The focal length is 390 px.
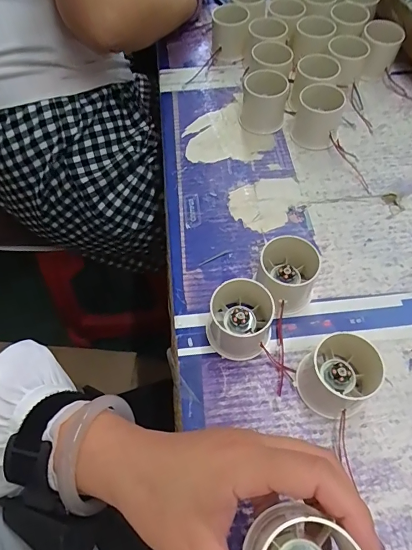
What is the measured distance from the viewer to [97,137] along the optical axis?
0.522 metres

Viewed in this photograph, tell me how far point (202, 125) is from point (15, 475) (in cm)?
41.2

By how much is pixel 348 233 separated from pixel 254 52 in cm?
26.7

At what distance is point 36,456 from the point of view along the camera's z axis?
0.242 metres

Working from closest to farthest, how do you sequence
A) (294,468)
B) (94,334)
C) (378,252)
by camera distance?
(294,468) < (378,252) < (94,334)

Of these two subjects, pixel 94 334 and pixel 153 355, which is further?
pixel 94 334

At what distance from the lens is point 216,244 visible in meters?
0.398

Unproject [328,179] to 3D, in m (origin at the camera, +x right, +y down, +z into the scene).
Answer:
(0.138, -0.108, 0.442)

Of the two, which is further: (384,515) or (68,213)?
(68,213)

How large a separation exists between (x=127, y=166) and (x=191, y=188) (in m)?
0.136

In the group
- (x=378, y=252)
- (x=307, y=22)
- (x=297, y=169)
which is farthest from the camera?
(x=307, y=22)

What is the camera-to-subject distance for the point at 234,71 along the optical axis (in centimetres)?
54.9

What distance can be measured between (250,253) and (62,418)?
8.89 inches

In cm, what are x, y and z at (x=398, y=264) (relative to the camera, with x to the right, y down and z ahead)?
(18.8, -1.0, 38.2)

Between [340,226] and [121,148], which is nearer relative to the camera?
[340,226]

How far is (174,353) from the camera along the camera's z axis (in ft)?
1.132

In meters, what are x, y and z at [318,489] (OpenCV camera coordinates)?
(0.052, 0.100, 0.182)

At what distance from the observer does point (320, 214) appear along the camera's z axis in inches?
16.40

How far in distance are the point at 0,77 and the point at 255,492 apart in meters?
0.512

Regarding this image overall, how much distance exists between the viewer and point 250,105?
18.97 inches

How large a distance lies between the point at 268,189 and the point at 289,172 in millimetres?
38

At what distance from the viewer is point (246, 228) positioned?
0.407m

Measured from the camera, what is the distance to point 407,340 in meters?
0.343
